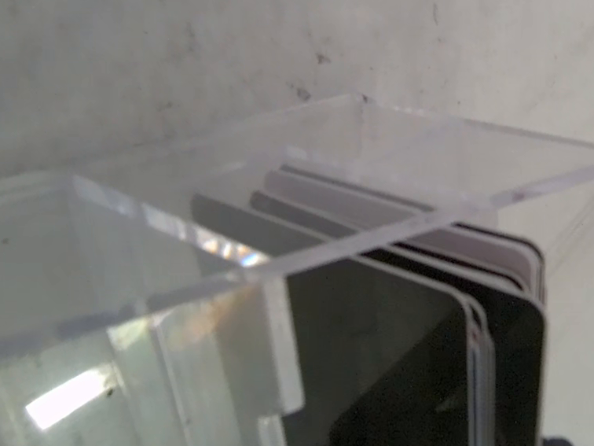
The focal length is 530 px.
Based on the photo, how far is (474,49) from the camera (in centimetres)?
13.7

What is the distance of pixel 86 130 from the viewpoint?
10.8 centimetres

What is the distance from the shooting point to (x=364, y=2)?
12.0cm

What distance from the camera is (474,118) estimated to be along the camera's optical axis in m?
0.145

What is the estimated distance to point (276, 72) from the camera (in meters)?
0.117

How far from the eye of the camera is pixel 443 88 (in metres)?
0.137

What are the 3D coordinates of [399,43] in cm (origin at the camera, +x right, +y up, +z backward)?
(2.6, 4.2, -12.7)

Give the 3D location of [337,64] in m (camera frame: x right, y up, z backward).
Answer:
(0.010, 0.035, -0.122)

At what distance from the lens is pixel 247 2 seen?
110 millimetres

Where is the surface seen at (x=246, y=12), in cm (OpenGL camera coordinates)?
(-0.9, 4.0, -11.0)

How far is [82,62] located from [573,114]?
14.4cm

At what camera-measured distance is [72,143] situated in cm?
10.8

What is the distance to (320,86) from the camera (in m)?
0.123
